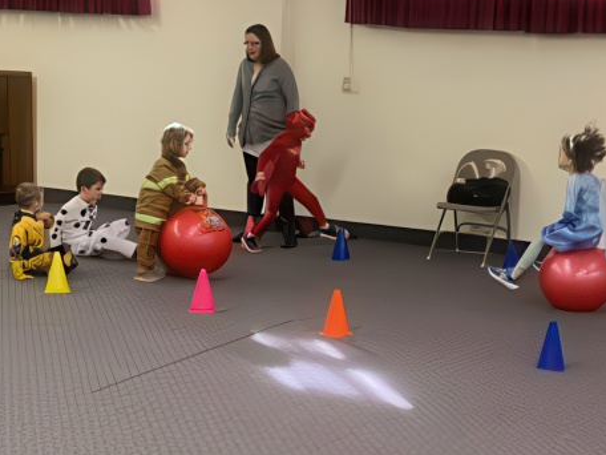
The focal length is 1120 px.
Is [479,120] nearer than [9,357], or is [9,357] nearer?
[9,357]

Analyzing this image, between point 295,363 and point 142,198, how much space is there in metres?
1.99

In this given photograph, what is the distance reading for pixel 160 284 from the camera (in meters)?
6.75

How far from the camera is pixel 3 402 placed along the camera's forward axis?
14.8 ft

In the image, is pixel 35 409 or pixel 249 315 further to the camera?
pixel 249 315

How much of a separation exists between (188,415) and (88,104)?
18.6 feet

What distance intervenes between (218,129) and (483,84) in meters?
2.21

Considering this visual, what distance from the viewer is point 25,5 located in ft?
31.5

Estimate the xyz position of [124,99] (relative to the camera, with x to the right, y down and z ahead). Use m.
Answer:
(-1.49, -1.07, 9.42)

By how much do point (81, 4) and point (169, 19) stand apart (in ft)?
2.63

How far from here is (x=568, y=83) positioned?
25.3 feet

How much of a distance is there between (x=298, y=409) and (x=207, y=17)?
507 centimetres

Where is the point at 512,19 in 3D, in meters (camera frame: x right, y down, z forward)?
(1.46, -1.45, 7.73)

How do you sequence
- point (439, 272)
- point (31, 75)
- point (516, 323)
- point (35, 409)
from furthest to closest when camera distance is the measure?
point (31, 75), point (439, 272), point (516, 323), point (35, 409)

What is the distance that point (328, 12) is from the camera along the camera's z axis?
8.50 meters

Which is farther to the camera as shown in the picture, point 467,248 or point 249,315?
point 467,248

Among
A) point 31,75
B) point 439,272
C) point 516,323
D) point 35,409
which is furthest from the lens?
point 31,75

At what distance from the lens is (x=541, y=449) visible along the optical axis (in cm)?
412

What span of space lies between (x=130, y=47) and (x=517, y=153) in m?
3.40

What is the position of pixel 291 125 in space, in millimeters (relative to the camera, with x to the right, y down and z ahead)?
(-76, -702, 7722)

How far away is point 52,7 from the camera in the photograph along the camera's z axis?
9.47m

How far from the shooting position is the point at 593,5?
24.5 feet

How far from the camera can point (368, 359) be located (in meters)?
5.23
